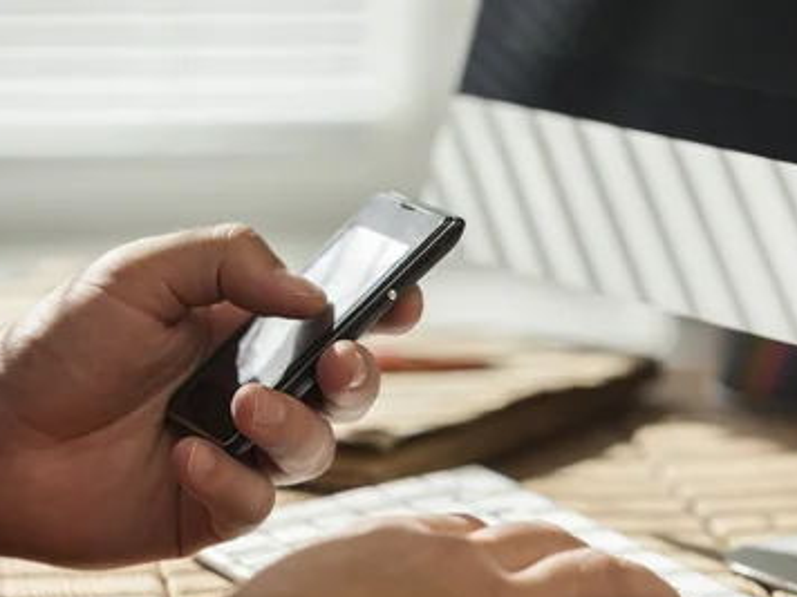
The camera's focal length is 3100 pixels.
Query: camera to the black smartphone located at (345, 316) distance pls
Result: 1.071m or so.
